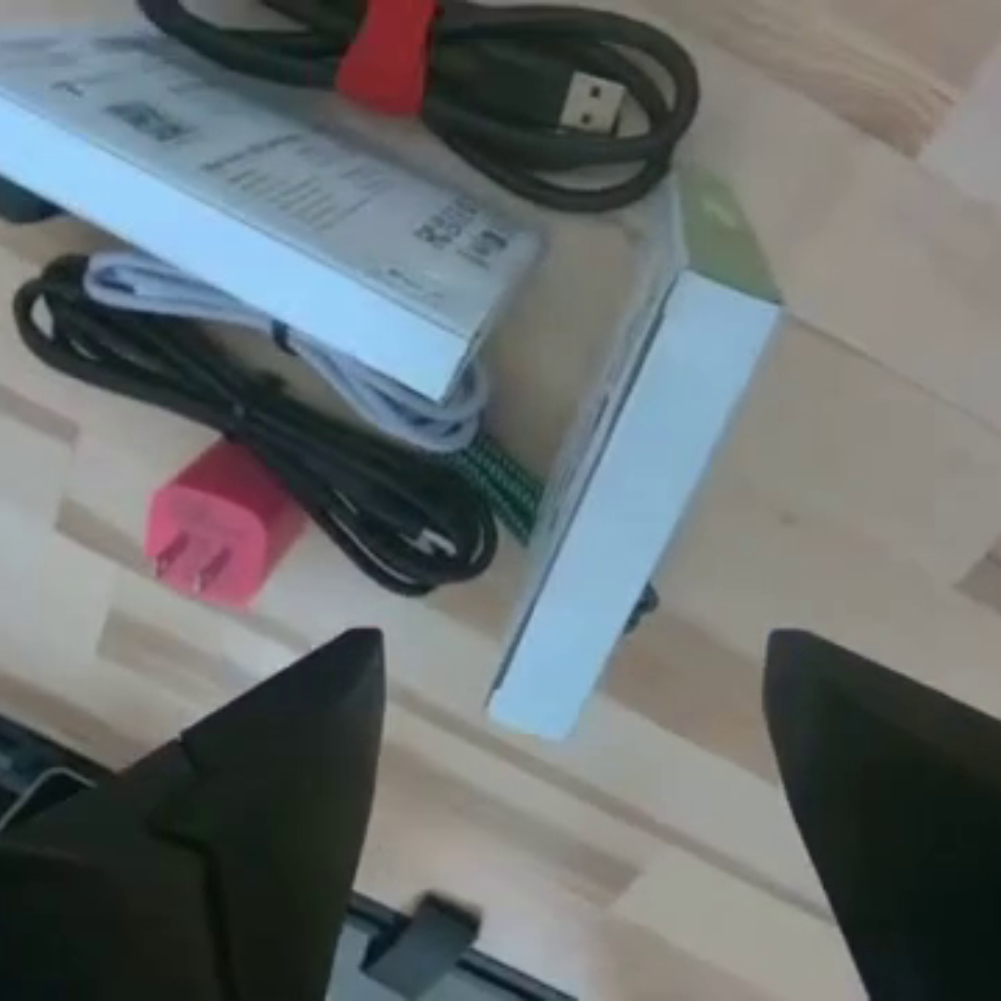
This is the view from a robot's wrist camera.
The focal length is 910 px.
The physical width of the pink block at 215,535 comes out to 0.037 metres.
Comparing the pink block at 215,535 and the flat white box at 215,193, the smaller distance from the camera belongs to the flat white box.
